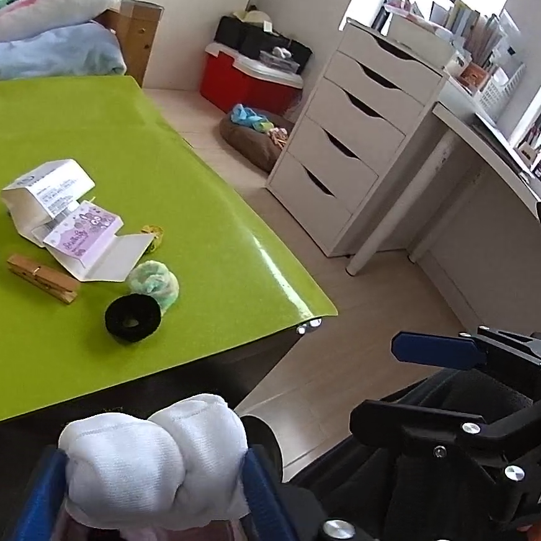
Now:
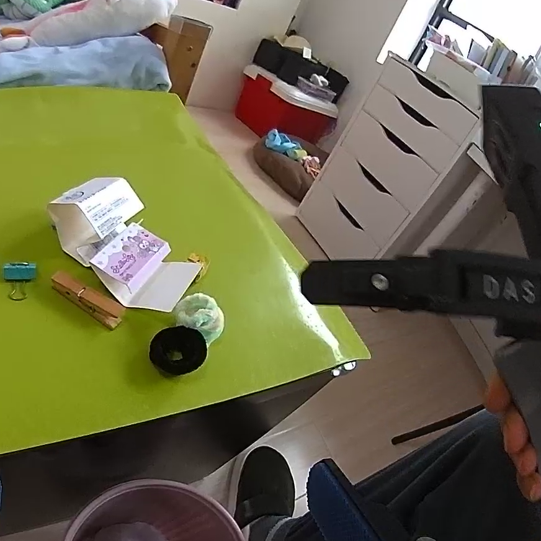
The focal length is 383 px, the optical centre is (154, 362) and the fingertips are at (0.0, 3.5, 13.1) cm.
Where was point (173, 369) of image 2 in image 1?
[129, 335]
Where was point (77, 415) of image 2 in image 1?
[40, 388]
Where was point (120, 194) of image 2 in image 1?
[69, 175]
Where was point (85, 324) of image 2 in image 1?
[43, 302]
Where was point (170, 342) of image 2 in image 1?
[124, 310]
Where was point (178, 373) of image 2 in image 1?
[135, 340]
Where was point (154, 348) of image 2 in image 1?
[109, 318]
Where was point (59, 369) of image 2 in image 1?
[19, 346]
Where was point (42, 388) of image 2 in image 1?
[4, 365]
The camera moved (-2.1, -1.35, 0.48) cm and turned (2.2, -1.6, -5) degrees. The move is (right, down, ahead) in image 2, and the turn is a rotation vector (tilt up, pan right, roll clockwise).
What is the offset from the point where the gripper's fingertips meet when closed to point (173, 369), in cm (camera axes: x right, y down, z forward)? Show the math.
In image 1: (129, 335)
Lens distortion: small
Without the rotation = (129, 335) rotated by (-2.2, 1.6, 5) degrees = (142, 348)
Disparity in x = 142 - 173 = -31 px
Pixels from centre = 142 - 154 = -12 px
Depth = (focal length * move right - pixels from centre * move ahead) / disparity = (383 * (-2.1) - (-12) * 0.48) / (-31) = (-804.3 - (-5.76)) / (-31) = -798.54 / (-31) = 25.8 cm
Right of the camera = (x - centre x) * depth / focal length = (173 - 154) * 25.8 / 383 = 1.3 cm
Down from the camera = (y - centre y) * depth / focal length = (369 - 362) * 25.8 / 383 = 0.5 cm
Offset = (right, down, depth) - fingertips = (1.3, 0.5, 25.8) - (0.0, 3.5, 13.1) = (1.3, -3.0, 12.7) cm
Is that point where the fingertips would close? no
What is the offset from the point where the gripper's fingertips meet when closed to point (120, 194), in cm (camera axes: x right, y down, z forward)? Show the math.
In image 1: (69, 175)
Lens distortion: too large to triangulate
Depth by eye ≈ 29.2 cm
Right of the camera ≈ -2.8 cm
Down from the camera ≈ -13.8 cm
Offset = (right, down, depth) - fingertips = (-2.8, -13.8, 29.2) - (0.0, 3.5, 13.1) = (-2.8, -17.3, 16.1) cm
Is that point where the fingertips would close? no
